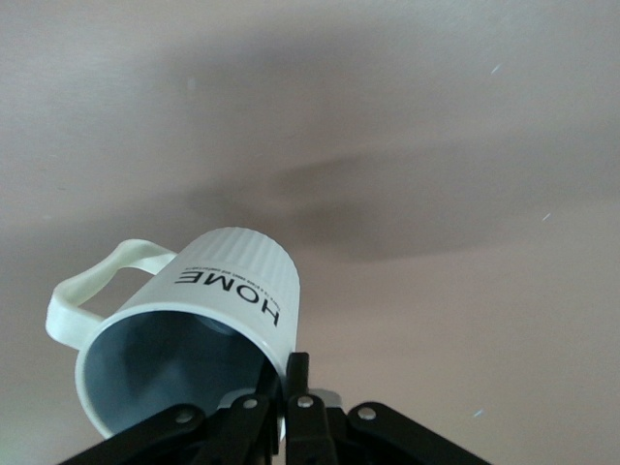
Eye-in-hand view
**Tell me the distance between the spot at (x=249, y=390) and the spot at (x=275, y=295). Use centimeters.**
5.7 centimetres.

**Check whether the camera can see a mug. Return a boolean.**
True

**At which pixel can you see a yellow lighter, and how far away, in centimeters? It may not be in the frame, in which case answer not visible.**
not visible

